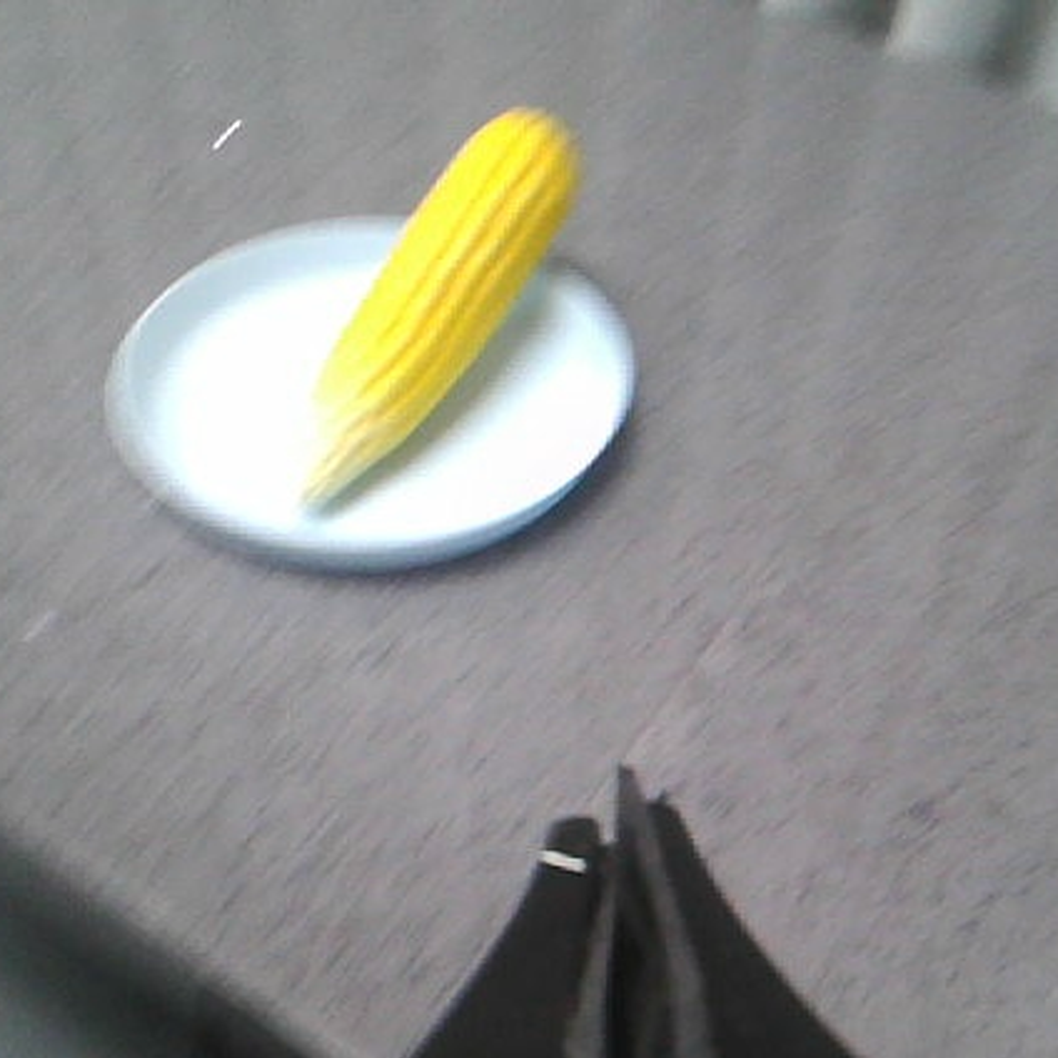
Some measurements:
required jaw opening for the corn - 45mm
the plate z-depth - 476mm
